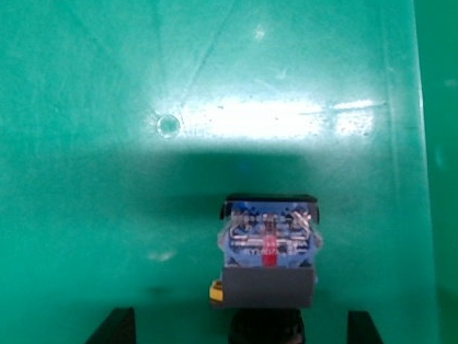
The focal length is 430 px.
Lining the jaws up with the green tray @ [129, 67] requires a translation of 4.7 cm left and 10.1 cm up.
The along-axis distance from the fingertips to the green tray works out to 1.9 cm.
